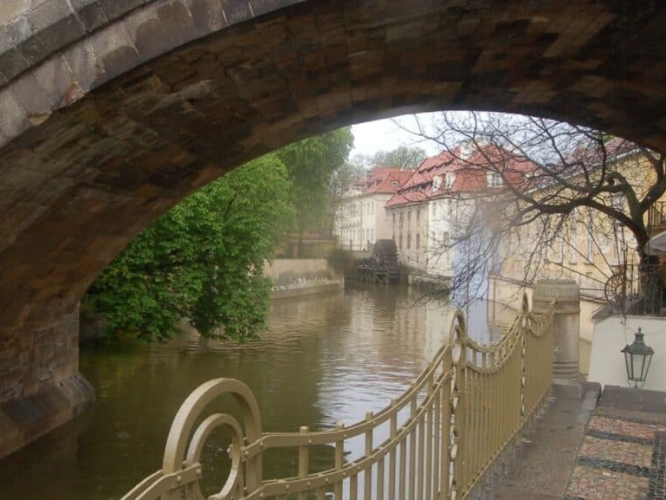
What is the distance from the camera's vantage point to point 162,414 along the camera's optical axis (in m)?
10.9

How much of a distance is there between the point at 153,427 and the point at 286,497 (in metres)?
8.21

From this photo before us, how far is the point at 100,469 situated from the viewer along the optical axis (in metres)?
8.55

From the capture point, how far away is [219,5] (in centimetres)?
448

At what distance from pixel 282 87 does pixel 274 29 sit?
1.35 m

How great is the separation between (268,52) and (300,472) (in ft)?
11.3

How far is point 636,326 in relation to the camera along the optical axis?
10.0 metres

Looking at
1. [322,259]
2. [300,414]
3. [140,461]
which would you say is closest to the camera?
[140,461]

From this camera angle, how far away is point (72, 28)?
4.55m

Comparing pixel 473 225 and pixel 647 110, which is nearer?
pixel 647 110

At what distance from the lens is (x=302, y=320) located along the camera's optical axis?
23.7 m

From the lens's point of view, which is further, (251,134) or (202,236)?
(202,236)

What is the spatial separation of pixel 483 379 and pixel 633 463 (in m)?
1.89

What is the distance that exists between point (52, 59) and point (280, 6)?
1462 millimetres

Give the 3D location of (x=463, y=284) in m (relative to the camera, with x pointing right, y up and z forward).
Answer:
(2.28, -0.60, 13.24)

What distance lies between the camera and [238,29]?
15.2ft

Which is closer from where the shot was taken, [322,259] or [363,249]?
[322,259]

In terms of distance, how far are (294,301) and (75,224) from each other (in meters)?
24.3

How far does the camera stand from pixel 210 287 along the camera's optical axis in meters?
14.2

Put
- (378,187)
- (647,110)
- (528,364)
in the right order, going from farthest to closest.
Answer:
1. (378,187)
2. (647,110)
3. (528,364)

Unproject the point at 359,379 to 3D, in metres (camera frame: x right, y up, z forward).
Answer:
(0.48, -2.33, 13.63)

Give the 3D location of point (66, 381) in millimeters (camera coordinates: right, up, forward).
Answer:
(-3601, -1777, 10184)

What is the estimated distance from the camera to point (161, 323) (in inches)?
530
